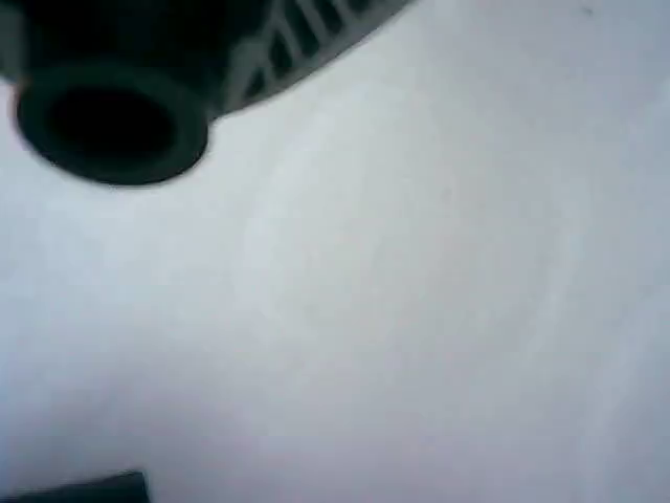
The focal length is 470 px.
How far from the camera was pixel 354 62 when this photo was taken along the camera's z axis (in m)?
0.174

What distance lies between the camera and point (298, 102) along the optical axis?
0.179m

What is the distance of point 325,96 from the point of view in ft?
0.586

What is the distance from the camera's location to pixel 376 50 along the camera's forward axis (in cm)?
17.3

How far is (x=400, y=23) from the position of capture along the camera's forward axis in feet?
0.557

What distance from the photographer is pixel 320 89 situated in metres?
0.178

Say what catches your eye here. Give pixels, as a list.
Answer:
- black sleeve (110, 126)
